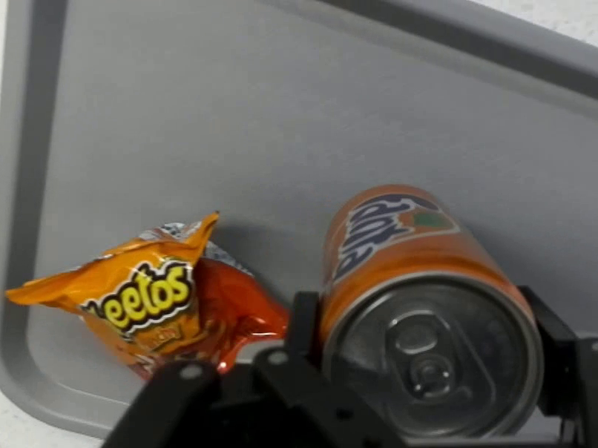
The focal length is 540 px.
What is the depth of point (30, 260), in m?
0.309
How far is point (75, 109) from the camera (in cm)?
27.6
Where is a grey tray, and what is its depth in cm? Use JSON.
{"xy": [245, 108], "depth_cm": 27.5}
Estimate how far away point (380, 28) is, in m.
0.258
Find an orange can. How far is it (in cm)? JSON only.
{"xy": [430, 340], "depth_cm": 14.0}
